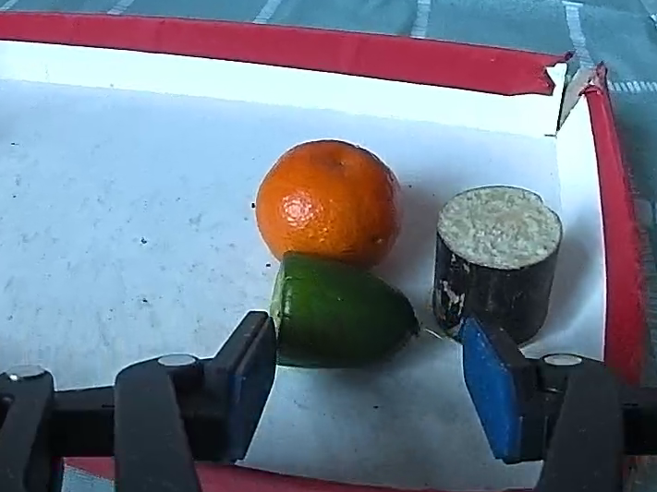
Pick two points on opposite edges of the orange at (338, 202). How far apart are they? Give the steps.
Real size ≈ 4.2 cm
Opposite edges: (257, 194), (399, 208)
Size in the image = sqrt((399 - 257)^2 + (208 - 194)^2) = 143 px
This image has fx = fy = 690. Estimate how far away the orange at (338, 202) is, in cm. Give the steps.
Depth = focal length * real size / size in the image = 690 * 4.2 / 143 = 20.3 cm
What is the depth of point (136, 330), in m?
0.19
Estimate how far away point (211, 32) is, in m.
0.29
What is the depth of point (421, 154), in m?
0.27
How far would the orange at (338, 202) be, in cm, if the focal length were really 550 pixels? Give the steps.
Depth = focal length * real size / size in the image = 550 * 4.2 / 143 = 16.2 cm
